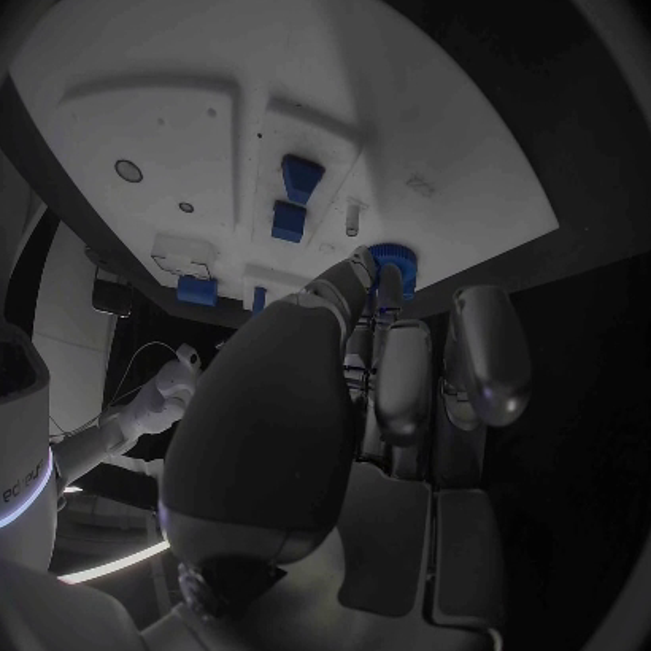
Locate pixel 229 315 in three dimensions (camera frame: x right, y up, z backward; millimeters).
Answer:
(-261, 24, -550)

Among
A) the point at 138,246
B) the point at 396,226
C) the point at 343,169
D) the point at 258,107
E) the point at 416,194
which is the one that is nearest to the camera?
the point at 258,107

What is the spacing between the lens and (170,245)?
18.9 cm

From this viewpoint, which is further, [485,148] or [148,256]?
[148,256]

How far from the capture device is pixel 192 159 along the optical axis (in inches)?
3.95

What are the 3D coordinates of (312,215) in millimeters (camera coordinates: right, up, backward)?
(-10, 65, -150)

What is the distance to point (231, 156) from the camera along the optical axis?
0.335 ft

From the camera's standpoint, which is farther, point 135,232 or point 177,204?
point 135,232

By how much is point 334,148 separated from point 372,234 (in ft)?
0.288

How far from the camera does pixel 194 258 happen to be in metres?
0.198

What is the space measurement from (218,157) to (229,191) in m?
0.026

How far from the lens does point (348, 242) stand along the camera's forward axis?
19.4cm

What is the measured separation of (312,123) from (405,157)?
0.183ft

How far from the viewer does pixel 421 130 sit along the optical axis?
89mm

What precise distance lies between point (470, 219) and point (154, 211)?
260 millimetres

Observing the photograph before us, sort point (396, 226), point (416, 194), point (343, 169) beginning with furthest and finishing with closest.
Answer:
point (396, 226) → point (416, 194) → point (343, 169)

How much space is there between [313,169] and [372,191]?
46mm

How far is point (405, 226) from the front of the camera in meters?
0.161

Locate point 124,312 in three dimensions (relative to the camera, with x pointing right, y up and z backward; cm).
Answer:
(-127.0, 8.1, -100.0)

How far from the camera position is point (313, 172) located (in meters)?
0.108

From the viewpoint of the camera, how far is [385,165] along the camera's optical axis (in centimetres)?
11.4

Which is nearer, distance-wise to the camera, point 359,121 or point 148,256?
point 359,121
